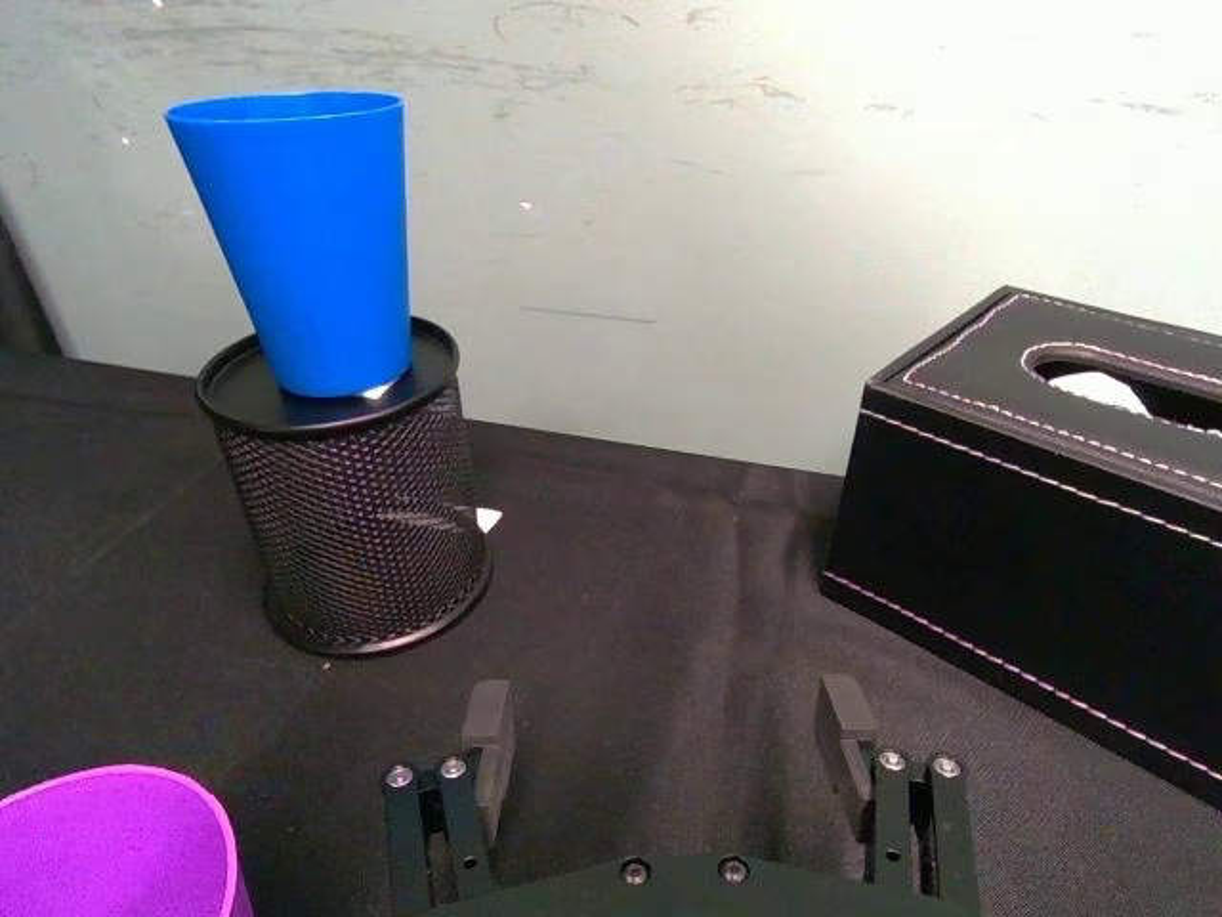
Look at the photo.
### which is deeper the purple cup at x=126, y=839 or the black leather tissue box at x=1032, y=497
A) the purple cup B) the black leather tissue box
B

